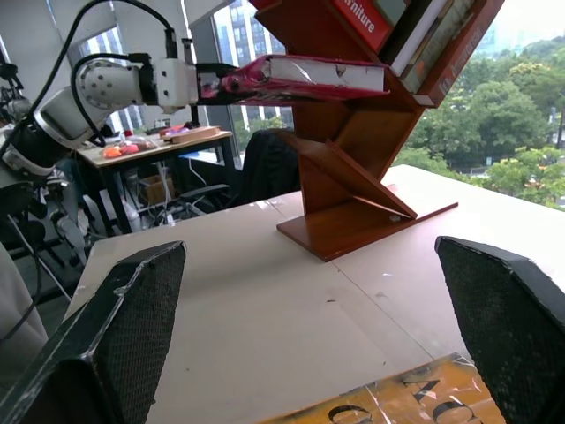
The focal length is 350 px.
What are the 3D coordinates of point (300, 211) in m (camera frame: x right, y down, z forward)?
(0.048, 0.001, 0.673)

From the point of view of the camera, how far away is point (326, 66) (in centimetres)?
36.9

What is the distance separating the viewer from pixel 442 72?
448mm

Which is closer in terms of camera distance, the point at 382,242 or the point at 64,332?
the point at 64,332

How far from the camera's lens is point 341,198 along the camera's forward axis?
65.5cm

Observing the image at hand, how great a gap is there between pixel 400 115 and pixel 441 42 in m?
0.12

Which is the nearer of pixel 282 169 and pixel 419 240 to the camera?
pixel 419 240

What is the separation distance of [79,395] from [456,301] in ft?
0.29

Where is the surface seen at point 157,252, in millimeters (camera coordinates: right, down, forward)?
(-29, 10, 86)

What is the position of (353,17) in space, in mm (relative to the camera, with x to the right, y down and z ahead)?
(85, -210, 371)

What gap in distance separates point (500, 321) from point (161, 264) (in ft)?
0.25

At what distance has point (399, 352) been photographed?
0.31 metres

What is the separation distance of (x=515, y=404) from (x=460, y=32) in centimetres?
49.9

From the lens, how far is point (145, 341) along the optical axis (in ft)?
0.24

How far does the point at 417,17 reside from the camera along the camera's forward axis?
1.384 ft

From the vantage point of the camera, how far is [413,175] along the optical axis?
73.7 centimetres

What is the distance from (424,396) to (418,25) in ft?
1.34

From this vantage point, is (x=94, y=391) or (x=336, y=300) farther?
(x=336, y=300)

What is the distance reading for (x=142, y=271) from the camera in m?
0.07

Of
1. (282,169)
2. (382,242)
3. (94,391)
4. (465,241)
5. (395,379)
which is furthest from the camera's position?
(282,169)

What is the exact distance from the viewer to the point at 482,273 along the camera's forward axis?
0.08 m

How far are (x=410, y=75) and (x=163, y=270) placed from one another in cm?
45.4

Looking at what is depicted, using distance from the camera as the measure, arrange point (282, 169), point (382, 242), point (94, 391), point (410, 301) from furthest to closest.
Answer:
point (282, 169) → point (382, 242) → point (410, 301) → point (94, 391)
